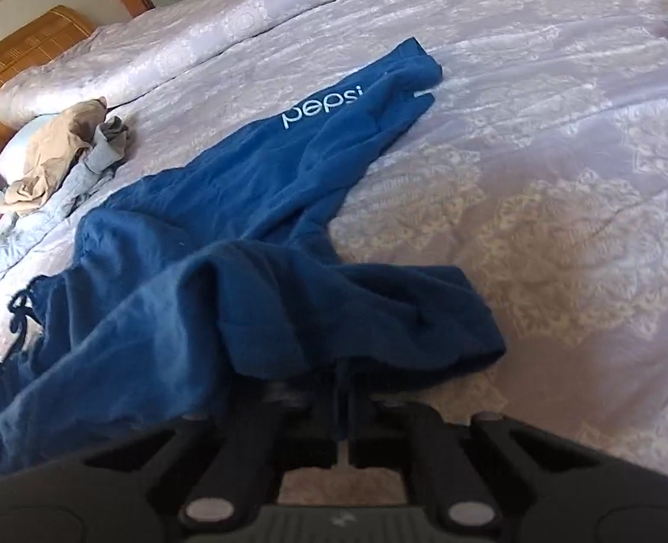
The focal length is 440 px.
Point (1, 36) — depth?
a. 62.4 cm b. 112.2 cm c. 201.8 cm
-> b.
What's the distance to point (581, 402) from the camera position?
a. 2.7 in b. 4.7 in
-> b.
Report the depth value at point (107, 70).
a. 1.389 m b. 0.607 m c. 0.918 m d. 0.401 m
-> c.
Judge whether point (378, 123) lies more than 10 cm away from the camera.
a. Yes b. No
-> a.
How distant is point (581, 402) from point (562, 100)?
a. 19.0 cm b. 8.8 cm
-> a.
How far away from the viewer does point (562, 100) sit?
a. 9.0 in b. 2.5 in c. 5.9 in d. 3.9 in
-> a.
